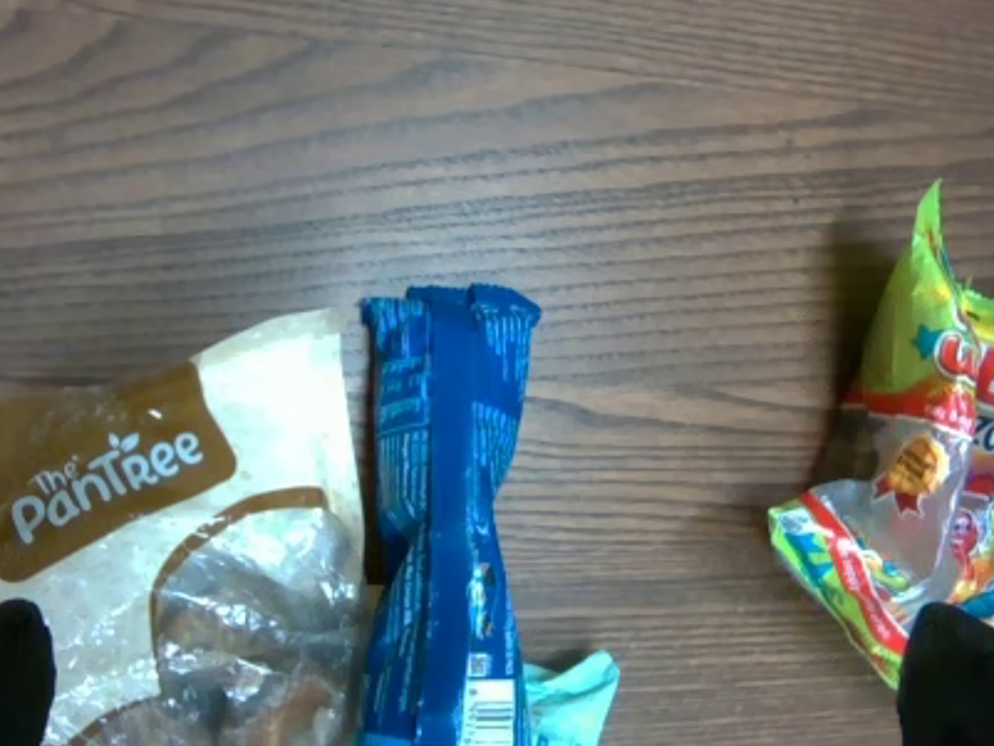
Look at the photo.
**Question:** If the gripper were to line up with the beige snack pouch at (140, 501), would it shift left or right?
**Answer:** left

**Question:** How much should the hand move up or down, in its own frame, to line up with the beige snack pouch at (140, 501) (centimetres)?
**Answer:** down 6.3

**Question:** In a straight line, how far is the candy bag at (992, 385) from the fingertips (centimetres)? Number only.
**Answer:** 28.3

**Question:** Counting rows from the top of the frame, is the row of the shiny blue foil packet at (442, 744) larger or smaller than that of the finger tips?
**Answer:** larger

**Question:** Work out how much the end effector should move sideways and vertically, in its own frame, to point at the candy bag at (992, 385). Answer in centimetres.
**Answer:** right 19.6 and down 6.5

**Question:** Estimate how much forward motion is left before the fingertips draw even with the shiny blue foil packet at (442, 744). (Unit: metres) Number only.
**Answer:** 0.082

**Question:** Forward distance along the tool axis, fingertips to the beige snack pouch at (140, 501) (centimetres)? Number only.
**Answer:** 11.6

